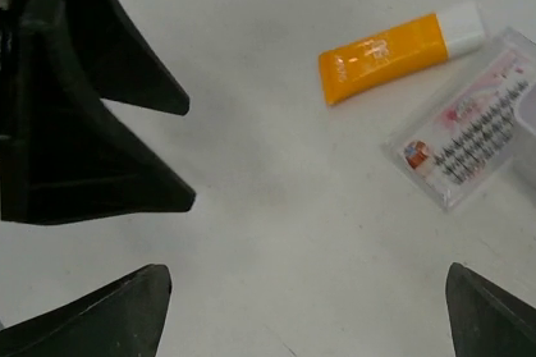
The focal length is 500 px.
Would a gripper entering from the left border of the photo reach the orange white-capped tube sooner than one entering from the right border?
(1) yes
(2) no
2
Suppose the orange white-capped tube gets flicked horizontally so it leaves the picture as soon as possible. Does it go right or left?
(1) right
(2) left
1
